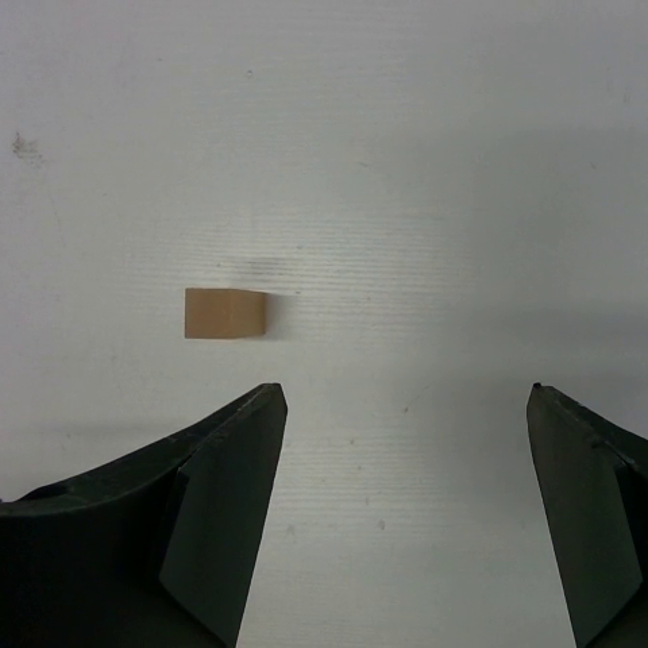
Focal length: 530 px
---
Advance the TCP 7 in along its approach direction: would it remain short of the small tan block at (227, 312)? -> no
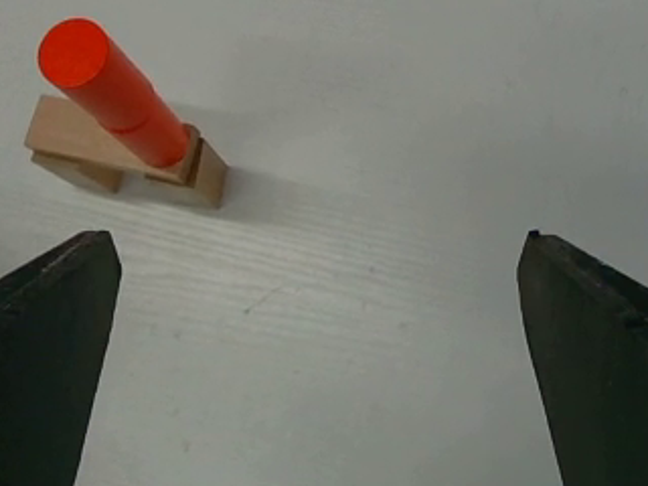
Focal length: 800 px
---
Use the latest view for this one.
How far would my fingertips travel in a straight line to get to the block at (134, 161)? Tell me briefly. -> About 8.4 in.
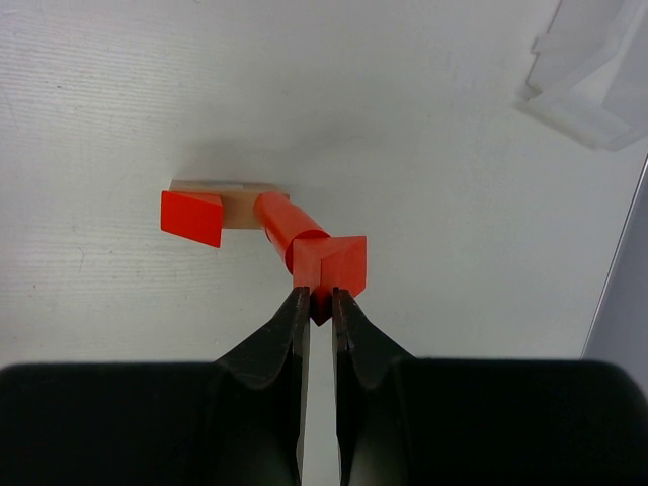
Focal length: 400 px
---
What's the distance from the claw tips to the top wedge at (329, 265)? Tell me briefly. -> 0.6 in in a straight line.
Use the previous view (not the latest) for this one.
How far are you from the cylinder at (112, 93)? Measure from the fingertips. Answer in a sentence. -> The fingertips are 5.6 in from the cylinder at (112, 93).
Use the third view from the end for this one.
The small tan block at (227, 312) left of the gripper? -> yes
